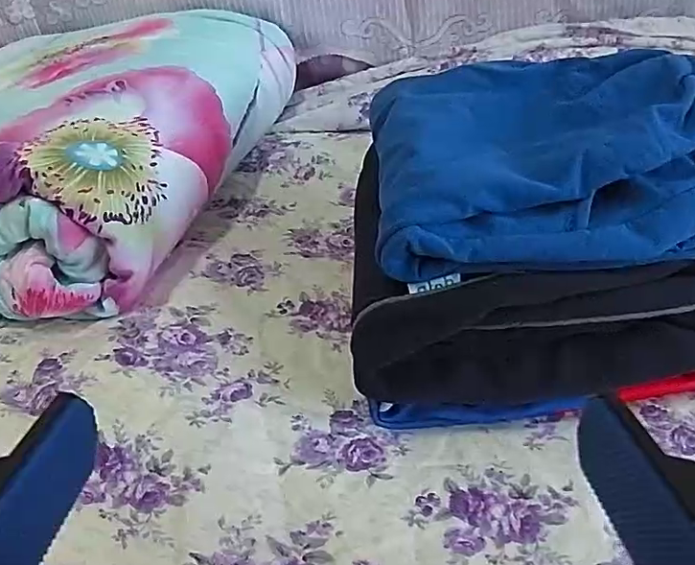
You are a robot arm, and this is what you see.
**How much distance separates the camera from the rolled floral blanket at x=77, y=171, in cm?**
~30.6 centimetres

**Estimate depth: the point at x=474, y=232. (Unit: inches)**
~10.0 inches

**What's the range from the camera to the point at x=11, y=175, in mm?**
~306 millimetres

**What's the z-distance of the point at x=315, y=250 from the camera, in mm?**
~427 millimetres

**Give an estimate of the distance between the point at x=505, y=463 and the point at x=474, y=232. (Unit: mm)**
~108 millimetres

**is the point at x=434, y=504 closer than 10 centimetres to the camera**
no

